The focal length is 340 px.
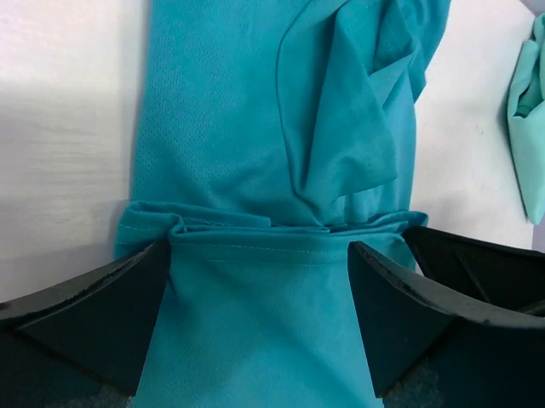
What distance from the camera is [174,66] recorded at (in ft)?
0.472

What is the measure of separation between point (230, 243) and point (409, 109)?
0.169 meters

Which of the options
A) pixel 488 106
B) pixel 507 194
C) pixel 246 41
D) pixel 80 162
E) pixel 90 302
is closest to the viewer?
pixel 90 302

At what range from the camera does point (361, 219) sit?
213 millimetres

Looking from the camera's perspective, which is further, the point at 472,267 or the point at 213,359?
the point at 472,267

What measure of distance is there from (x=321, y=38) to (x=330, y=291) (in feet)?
0.455

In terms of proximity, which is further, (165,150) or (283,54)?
(283,54)

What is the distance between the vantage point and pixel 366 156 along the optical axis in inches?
6.82

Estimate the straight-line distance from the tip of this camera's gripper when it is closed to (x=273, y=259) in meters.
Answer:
0.015

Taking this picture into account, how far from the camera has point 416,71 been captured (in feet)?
0.789

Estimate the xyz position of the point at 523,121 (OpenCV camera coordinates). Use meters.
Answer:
(0.303, -0.104, 0.397)

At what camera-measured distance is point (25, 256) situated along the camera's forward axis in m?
0.122

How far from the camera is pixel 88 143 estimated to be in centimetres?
13.2

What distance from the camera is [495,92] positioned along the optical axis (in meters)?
0.400

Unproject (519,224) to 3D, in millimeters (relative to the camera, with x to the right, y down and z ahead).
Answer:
(388, 27, 516)

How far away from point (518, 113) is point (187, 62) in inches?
17.02

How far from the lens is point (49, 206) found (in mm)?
126

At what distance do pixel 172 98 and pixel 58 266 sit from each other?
82mm

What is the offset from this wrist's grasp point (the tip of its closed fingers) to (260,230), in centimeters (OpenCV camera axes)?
(0.0, -0.6, 0.6)

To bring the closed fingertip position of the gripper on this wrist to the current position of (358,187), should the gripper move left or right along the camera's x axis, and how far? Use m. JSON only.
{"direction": "right", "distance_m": 0.052}

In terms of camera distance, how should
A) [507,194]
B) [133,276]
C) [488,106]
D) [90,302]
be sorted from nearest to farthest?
[90,302] < [133,276] < [488,106] < [507,194]

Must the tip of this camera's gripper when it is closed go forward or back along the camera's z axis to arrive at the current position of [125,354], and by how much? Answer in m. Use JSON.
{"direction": "back", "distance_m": 0.044}

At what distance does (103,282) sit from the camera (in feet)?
0.306

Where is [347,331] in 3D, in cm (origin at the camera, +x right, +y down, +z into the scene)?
(4.3, 7.0, 18.9)

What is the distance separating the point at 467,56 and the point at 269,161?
0.978 feet

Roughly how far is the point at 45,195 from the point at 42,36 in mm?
57

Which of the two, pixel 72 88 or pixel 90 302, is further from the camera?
pixel 72 88
